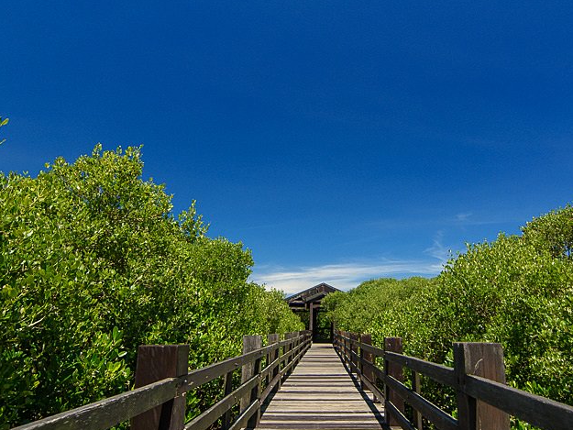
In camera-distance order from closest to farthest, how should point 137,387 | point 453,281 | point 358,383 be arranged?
point 137,387
point 453,281
point 358,383

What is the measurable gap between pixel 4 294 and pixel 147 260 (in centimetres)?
432

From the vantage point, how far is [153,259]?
880 cm

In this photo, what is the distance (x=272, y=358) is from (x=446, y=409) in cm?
433

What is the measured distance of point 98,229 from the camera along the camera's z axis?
8585 millimetres

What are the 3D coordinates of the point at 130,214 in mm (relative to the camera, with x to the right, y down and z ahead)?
(-3436, -16, 9815)

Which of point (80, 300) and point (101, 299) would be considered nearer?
point (80, 300)

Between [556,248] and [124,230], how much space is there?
3398 centimetres

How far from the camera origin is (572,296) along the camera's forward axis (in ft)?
19.6

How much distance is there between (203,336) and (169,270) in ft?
5.30

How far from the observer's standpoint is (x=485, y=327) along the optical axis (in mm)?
7934

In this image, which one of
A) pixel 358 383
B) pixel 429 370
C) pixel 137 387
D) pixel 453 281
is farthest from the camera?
pixel 358 383

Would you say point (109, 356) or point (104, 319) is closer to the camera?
point (109, 356)

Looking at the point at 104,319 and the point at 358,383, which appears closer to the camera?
the point at 104,319

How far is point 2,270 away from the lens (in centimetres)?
444

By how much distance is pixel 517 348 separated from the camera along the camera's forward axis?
6699 millimetres

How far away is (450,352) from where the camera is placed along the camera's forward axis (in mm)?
7915

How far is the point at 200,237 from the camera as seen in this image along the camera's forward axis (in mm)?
16412

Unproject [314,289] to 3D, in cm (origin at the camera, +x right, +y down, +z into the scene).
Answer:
(326, 840, 4761)

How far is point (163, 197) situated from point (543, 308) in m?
8.76

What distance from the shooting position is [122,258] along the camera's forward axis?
8.94m

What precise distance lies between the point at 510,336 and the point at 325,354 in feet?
63.4

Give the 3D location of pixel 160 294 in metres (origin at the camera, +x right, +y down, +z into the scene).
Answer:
(-2.36, 1.53, 8.34)
